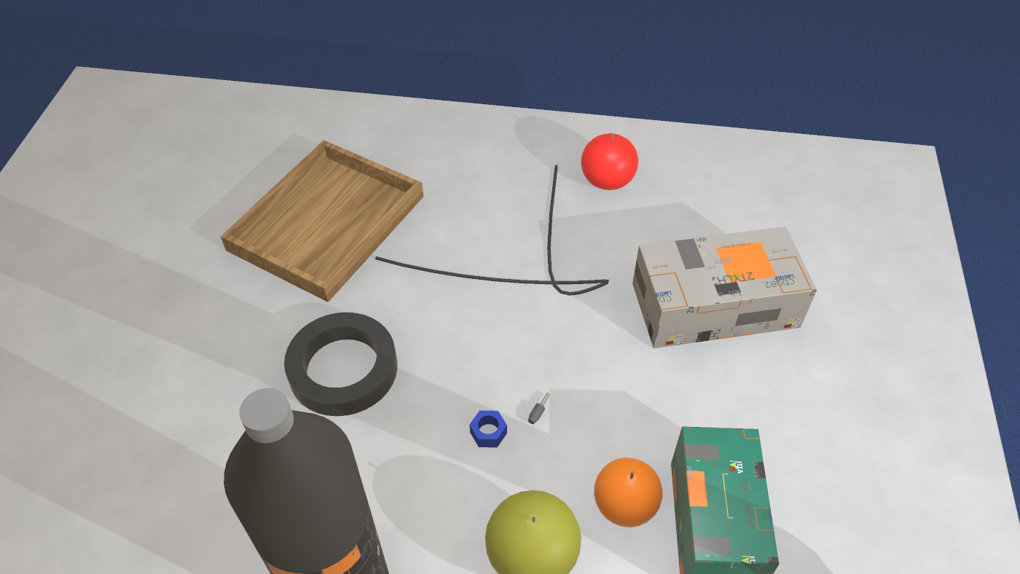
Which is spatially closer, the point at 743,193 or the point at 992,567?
the point at 992,567

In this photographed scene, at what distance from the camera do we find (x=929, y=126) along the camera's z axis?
2.070 metres

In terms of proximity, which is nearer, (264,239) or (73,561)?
(73,561)

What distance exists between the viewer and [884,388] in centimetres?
91.4

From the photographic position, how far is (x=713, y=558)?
72.7cm

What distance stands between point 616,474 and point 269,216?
534 mm

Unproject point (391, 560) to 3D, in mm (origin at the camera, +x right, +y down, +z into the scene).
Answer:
(-107, 248, 802)

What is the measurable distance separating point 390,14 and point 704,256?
5.448ft

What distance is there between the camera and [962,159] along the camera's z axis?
2.000 meters

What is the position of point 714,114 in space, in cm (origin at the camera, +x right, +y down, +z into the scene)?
(48.5, -40.9, 209.7)

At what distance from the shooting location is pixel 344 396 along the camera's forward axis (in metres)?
0.882

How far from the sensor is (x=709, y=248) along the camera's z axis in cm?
94.5

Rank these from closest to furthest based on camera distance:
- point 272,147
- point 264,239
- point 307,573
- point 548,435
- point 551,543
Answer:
point 307,573, point 551,543, point 548,435, point 264,239, point 272,147

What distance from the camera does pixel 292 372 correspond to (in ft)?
2.952

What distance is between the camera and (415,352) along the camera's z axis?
0.944 m

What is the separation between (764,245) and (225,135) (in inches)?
27.45

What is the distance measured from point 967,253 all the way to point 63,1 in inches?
91.89

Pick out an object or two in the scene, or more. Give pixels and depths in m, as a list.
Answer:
- box (722, 502): 0.757 m
- nut (485, 419): 0.882 m
